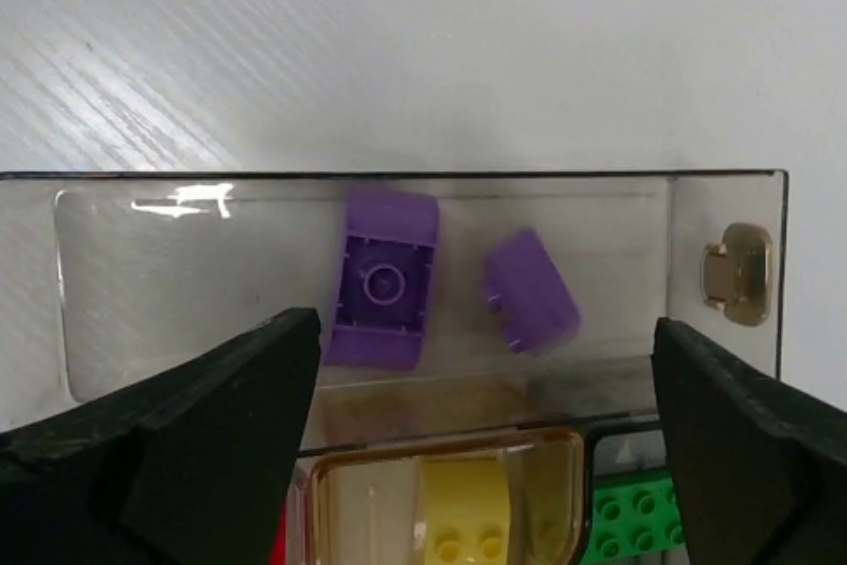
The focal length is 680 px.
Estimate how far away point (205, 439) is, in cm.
9.5
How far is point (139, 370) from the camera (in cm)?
22.3
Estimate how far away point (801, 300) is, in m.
0.307
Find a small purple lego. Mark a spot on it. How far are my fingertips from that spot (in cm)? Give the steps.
Where the fingertips would meet: at (481, 330), depth: about 14.9 cm
Small purple lego: at (383, 290), depth: about 22.2 cm
Forward = object depth - fingertip depth = 22.2 - 14.9 = 7.3 cm
Right of the fingertips: about -3.5 cm
Down from the fingertips: about -0.5 cm
Total distance = sqrt(forward^2 + right^2 + down^2) = sqrt(7.3^2 + (-3.5)^2 + (-0.5)^2) = 8.1 cm
